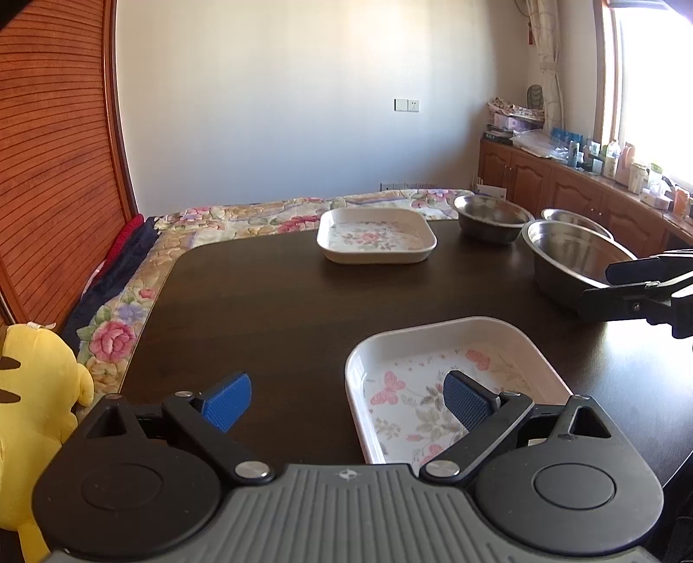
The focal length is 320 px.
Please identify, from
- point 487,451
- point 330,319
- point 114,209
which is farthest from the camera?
point 114,209

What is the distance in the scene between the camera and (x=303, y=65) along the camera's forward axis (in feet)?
5.075

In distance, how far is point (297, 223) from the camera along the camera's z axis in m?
1.156

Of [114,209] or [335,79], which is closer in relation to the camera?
[114,209]

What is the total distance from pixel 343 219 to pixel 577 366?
360 millimetres

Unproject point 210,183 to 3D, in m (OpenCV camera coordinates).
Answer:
(-0.902, -0.757, 1.840)

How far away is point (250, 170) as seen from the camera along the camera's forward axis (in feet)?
6.088

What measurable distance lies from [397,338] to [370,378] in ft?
0.112

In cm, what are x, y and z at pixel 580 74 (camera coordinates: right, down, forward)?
(141.0, -139.2, 121.6)

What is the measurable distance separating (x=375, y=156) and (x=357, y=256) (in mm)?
1837

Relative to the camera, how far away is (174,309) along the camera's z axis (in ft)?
1.000

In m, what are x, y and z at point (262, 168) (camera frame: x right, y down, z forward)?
(-0.558, -0.839, 1.866)

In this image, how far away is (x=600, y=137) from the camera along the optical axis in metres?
1.280

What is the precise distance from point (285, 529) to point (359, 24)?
7.285 feet

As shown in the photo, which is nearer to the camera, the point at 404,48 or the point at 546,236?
the point at 546,236

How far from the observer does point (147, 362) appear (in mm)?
241

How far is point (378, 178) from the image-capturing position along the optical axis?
2052 millimetres

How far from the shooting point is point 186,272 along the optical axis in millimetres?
369

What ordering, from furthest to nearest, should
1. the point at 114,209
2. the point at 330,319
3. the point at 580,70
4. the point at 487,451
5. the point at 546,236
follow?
the point at 580,70, the point at 114,209, the point at 546,236, the point at 330,319, the point at 487,451

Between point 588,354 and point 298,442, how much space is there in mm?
266

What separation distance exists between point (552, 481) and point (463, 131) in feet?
7.740

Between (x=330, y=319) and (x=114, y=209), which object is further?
(x=114, y=209)

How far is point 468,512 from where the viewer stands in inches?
1.84
